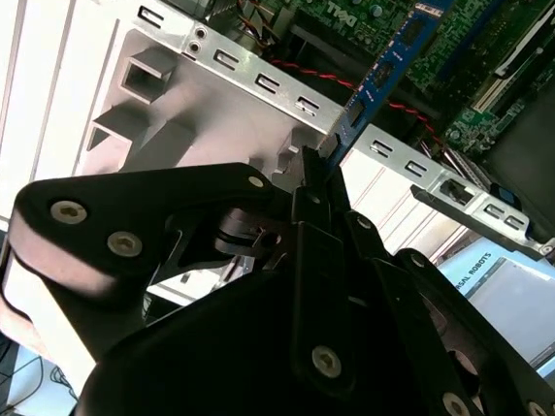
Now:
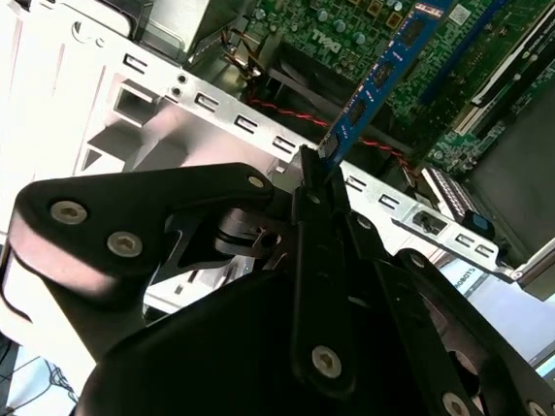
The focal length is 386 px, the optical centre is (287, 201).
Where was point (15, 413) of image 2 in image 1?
[15, 411]
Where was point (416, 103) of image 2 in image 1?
[434, 80]
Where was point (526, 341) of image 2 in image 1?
[540, 330]
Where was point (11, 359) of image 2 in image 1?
[11, 357]
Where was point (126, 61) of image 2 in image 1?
[141, 14]
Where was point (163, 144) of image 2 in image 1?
[170, 125]
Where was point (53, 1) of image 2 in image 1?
out of view
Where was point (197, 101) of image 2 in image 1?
[216, 58]
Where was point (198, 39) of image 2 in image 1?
out of view
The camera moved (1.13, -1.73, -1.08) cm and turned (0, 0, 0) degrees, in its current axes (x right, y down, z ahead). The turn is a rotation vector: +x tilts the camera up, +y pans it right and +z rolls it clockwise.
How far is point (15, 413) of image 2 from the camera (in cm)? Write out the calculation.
Match in image 1: (15, 411)
Lens distortion: small
With the camera's turn undone = (15, 411) rotated by (0, 0, 0) degrees = (15, 411)
Disparity in y = 411 − 413 = -2 px, too small to triangulate
Depth ≈ 195.3 cm
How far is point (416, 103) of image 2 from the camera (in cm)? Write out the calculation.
Match in image 1: (434, 80)
Lens distortion: small
With the camera's turn undone = (434, 80) rotated by (0, 0, 0) degrees = (434, 80)
Disparity in y = 80 − 103 = -23 px
Pixels from centre = 80 − 201 = -121 px
Depth = (focal length × move down − pixels from centre × move ahead) ÷ disparity = (386 × (-1.73) − (-121) × (-1.08)) ÷ (-23) = (-667.78 − 130.68) ÷ (-23) = -798.46 ÷ (-23) = 34.7 cm
